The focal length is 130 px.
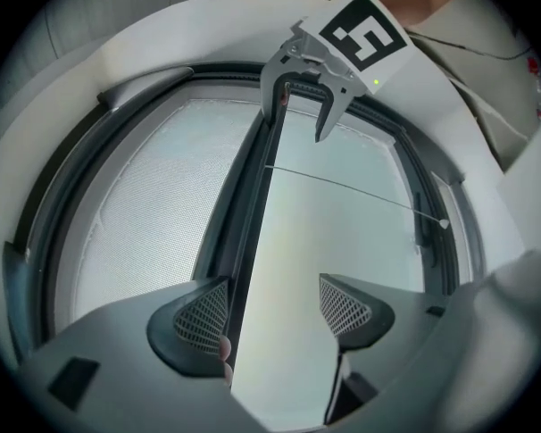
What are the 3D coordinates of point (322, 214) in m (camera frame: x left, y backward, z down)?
(-0.089, -0.220, -0.003)

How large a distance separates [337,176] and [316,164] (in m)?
0.050

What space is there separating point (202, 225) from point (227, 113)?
0.330m

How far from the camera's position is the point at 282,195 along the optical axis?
0.226 metres

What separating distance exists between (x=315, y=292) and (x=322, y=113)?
0.820ft

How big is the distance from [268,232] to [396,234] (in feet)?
0.898

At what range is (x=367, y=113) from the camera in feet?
1.003

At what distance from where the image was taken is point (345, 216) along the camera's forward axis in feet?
0.732

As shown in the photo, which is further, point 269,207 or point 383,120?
point 383,120

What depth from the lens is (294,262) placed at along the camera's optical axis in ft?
0.605

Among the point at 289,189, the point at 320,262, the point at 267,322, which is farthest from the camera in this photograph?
the point at 289,189

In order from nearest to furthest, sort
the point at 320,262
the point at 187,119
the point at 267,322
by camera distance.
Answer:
the point at 267,322, the point at 320,262, the point at 187,119

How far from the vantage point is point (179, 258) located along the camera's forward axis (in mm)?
167

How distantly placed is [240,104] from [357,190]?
0.424 meters

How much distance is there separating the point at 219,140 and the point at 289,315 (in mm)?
350

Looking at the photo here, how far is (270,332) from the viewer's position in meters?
0.144

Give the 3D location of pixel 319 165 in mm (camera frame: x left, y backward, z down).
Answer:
(-103, -267, -109)

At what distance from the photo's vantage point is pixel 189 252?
0.568 feet

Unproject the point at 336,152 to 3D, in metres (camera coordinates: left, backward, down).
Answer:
(-0.163, -0.295, -0.160)

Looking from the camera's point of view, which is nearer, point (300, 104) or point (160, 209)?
point (160, 209)

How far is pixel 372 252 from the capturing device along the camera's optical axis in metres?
0.202

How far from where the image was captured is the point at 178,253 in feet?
0.558
